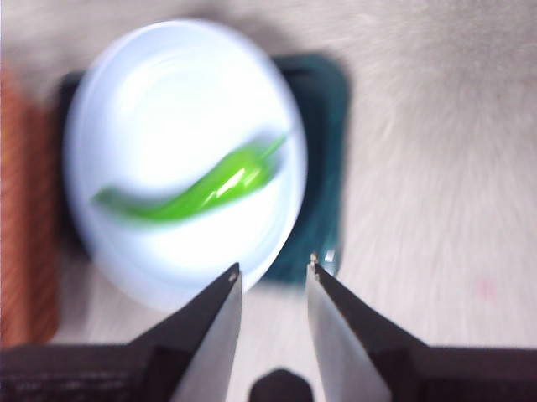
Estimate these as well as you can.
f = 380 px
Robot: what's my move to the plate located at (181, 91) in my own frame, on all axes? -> Relative to the jaws and in their own frame, the plate is 6.8cm to the left, 4.6cm up and 18.1cm forward.
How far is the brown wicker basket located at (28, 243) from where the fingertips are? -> The brown wicker basket sits 27.4cm from the gripper's fingertips.
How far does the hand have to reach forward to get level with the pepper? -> Projected onto the approach axis, the distance from the fingertips to the pepper comes to 11.5cm.
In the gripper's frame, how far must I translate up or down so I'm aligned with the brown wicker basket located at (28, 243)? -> The TCP, moving up or down in the end effector's frame to center on the brown wicker basket located at (28, 243), needs to go 7.3cm down.
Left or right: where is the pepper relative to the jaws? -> Measured against the claw, the pepper lies left.
